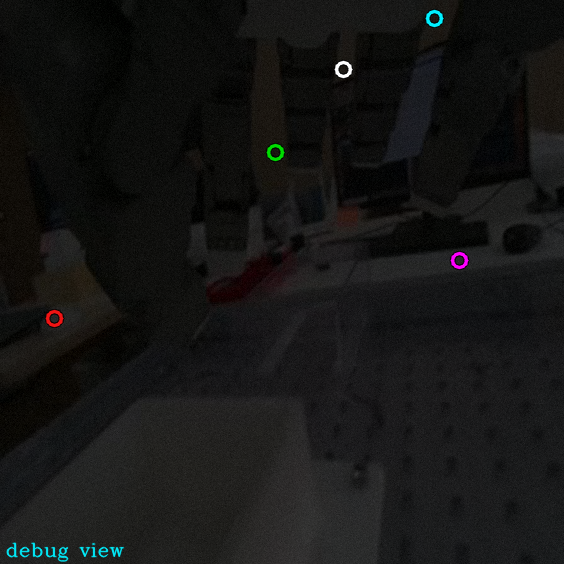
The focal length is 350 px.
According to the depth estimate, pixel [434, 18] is 2.23 m from the camera.
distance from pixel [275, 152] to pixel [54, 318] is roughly 1.88 m
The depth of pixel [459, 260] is 0.73 m.
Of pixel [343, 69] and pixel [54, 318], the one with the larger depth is pixel [343, 69].
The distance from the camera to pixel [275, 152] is 2.76 m.
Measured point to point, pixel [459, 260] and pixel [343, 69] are 2.08 m apart.
